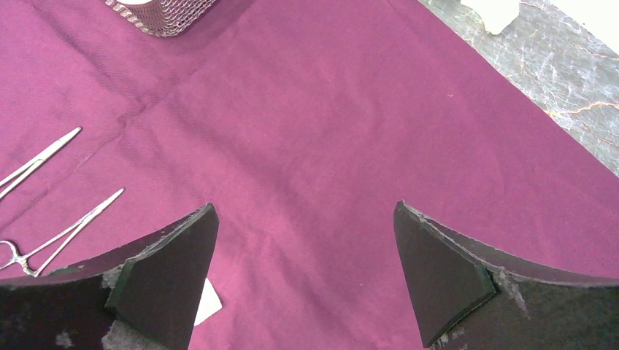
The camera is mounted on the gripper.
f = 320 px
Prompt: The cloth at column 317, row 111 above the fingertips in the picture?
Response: yes

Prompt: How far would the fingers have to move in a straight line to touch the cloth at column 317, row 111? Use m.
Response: approx 0.188 metres

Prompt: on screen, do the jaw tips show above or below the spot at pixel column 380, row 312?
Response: above

